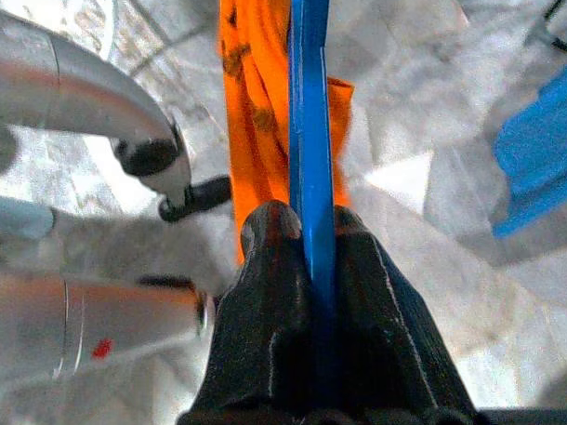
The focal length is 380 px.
Find the depth of the spot at pixel (x=486, y=205).
=> 795 mm
Quick one: depth of the spot at pixel (x=526, y=63)?
=> 880 mm
What's the depth of the spot at pixel (x=198, y=187) in this frame?
=> 796 mm
How much distance separates the camera from the spot at pixel (x=87, y=144)?
=> 913 mm
Can you tell if the spot at pixel (x=359, y=48) is more than 2000 mm away from the camera?
=> no
Could you check if the spot at pixel (x=490, y=305) is closer to the camera than 300 mm?
=> no
